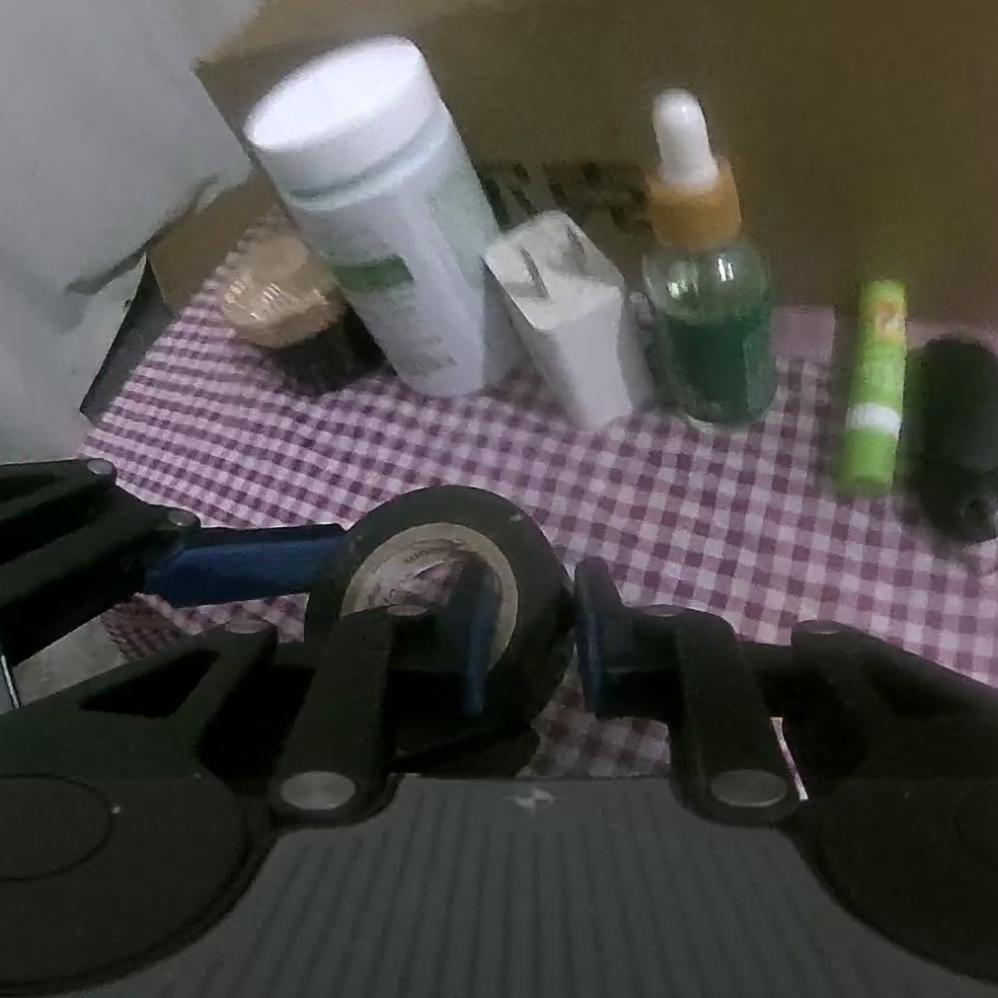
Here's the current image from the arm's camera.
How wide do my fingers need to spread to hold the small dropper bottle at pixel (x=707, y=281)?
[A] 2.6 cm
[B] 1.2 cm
A
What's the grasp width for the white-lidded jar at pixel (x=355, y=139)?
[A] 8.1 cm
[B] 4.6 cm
B
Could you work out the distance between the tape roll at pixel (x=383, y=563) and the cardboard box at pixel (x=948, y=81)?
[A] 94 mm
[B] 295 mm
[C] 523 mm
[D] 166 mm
D
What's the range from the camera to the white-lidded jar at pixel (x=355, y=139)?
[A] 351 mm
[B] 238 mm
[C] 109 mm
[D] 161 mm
D
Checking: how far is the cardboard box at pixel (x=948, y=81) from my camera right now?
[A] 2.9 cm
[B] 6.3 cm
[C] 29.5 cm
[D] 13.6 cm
D
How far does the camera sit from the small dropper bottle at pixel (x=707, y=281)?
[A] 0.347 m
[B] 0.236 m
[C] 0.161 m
C
